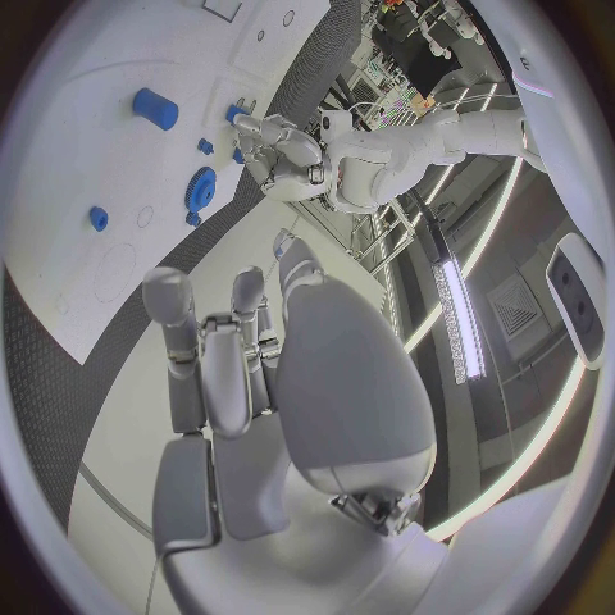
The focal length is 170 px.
Is the point at 338,263 nearer than 2.3 m to the camera or not? Answer yes or no.
yes
Compute the depth of the point at 173,262 in camera coordinates. In m, please.
0.286
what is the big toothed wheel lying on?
it's lying on a white tabletop.
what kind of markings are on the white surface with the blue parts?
it has thin outlined shapes drawn on it, including circles.
how far apart the gear near 199,188 and the point at 173,262
In m, please.
0.143
Which sits further from the lens, the gear near 199,188 or the point at 447,290?
point at 447,290
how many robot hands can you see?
two
